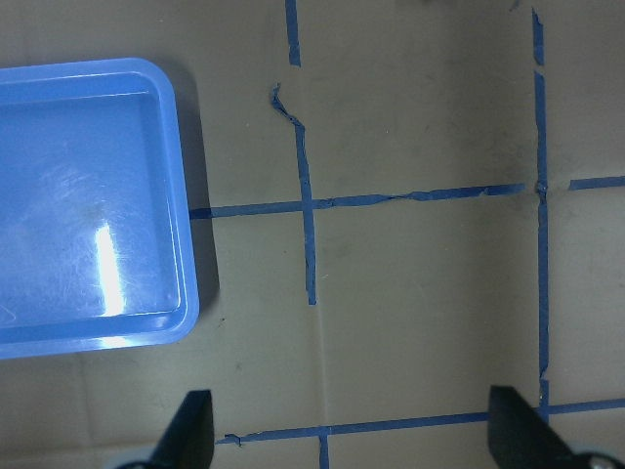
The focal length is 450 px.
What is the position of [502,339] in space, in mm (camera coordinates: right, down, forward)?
(197, 108, 475)

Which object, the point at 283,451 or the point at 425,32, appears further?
the point at 283,451

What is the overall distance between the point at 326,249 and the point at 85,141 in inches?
10.02

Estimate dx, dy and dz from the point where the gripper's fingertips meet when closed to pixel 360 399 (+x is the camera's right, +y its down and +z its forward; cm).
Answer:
(3.7, 11.4, 31.6)

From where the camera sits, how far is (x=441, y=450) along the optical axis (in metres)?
0.49

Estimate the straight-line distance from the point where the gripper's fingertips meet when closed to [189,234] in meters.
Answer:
0.29

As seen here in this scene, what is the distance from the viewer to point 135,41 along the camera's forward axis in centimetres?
42.4

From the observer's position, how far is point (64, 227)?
44.1cm

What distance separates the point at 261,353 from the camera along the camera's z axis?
0.47m

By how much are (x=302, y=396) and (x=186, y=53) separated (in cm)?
36.0

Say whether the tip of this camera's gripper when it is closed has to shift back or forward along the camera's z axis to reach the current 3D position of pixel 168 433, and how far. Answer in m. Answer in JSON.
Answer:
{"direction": "back", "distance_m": 0.041}

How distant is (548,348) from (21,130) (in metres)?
0.57

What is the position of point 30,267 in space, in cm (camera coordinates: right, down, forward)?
(-27.9, 3.1, 44.5)

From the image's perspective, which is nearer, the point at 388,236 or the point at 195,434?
the point at 195,434

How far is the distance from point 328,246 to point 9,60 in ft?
1.15

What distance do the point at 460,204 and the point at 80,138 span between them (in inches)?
14.79

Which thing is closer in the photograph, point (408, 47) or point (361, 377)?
point (408, 47)

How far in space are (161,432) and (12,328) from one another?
7.21 inches

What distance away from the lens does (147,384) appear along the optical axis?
465 millimetres

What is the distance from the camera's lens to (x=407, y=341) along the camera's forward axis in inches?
18.54

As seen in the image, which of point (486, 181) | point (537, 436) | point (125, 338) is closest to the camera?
point (537, 436)

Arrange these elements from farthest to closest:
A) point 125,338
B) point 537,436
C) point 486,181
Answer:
point 486,181, point 125,338, point 537,436

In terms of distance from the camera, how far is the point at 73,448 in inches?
18.52

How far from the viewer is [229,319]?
1.510ft

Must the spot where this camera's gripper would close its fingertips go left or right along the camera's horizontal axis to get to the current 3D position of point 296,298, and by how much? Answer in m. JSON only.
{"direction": "left", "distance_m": 0.030}

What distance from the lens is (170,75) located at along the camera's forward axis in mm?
429

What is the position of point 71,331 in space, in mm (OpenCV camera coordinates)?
(-235, 93, 439)
